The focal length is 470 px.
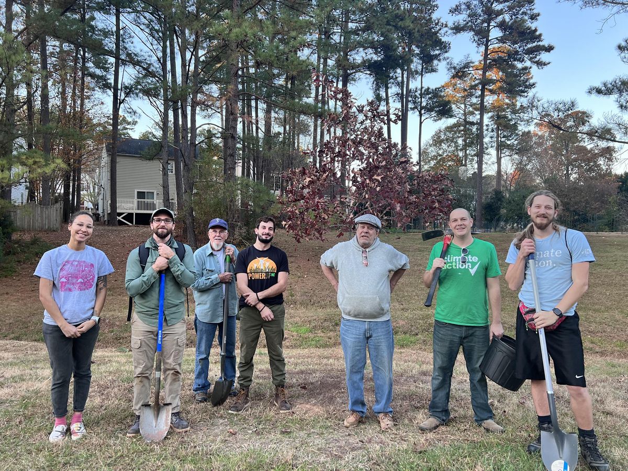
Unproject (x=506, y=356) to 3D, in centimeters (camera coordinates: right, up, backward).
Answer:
(154, -97, -375)

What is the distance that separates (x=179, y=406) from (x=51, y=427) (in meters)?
1.09

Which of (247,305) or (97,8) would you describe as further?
(97,8)

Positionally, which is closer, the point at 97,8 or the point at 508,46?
the point at 97,8

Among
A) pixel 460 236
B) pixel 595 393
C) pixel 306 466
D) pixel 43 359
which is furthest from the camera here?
pixel 43 359

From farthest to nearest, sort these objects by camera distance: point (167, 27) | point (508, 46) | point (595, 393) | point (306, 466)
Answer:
point (508, 46), point (167, 27), point (595, 393), point (306, 466)

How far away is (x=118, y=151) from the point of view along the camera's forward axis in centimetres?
3244

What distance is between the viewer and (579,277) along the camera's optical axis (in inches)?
134

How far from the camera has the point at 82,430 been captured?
13.0 feet

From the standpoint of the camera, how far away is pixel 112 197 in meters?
25.3

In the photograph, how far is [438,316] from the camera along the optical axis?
414 cm

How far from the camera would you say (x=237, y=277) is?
4.73 m

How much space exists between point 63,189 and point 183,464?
36.8 m

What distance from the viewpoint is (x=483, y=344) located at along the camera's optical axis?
4047 mm

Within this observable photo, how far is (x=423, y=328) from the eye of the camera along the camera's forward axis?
9.74 m

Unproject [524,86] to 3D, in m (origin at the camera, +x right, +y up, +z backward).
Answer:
(13.00, 9.19, -28.94)

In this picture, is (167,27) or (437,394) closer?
(437,394)

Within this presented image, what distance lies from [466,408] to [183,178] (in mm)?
15121

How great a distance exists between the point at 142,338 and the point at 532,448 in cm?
327

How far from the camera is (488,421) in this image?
4.05 metres

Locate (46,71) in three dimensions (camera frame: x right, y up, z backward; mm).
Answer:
(-7120, 4364, -12469)

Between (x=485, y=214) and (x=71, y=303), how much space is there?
30975mm

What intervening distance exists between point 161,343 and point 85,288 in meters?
0.80
